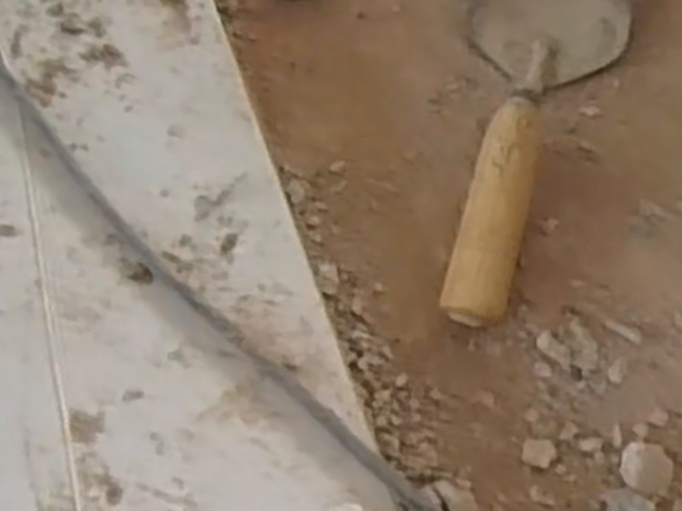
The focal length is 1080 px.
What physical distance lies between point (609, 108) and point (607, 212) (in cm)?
6.6

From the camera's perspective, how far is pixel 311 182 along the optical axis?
61.9 cm

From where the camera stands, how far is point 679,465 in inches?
21.41

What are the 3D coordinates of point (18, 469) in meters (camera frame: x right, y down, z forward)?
(-0.159, 0.106, 0.549)

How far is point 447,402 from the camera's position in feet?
1.864

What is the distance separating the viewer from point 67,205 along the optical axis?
593 millimetres

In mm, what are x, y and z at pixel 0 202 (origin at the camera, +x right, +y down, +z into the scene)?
(-187, -29, 602)

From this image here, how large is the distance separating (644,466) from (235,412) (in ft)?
0.676

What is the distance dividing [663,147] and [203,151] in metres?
0.260

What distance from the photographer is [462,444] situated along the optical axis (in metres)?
0.559

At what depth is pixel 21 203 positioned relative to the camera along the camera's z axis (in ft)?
1.971

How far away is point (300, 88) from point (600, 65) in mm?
178

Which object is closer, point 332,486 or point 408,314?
point 332,486

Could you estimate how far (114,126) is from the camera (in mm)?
608

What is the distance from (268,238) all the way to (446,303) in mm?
101

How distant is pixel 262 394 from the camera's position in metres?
0.549

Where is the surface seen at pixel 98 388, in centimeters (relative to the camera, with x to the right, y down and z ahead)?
(-12.2, 6.7, 55.8)

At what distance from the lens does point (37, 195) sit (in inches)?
23.57

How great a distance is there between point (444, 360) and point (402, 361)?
2.2 cm

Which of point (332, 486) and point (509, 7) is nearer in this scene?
point (332, 486)
